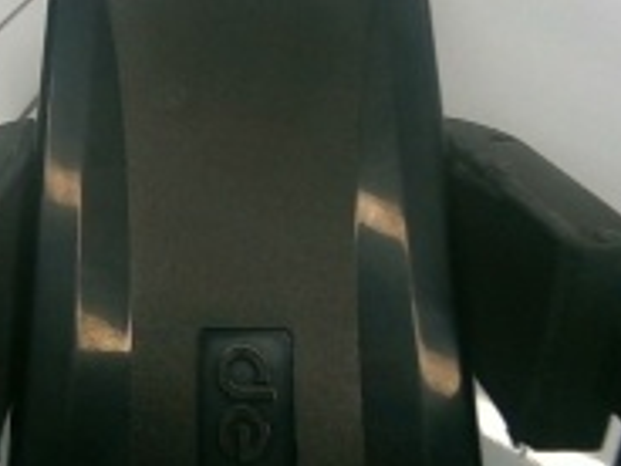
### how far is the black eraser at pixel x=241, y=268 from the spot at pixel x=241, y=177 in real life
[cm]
1.0 centimeters

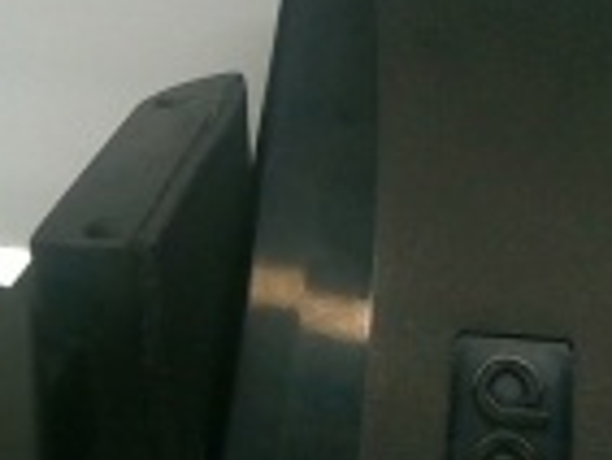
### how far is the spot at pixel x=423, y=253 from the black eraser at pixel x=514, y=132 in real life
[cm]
1.3 centimeters

